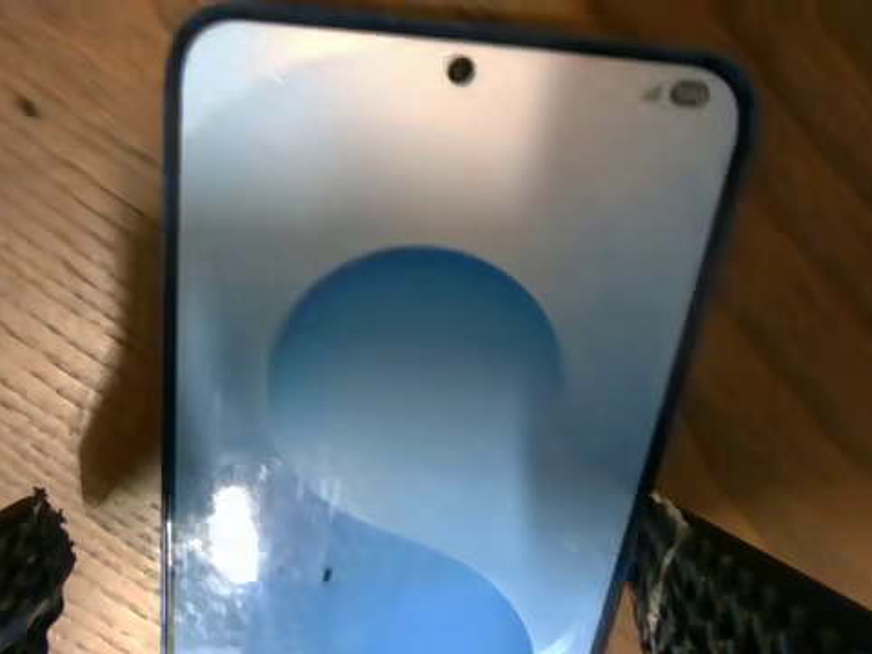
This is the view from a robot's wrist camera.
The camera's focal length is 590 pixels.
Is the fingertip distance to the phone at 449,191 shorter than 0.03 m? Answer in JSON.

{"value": false}

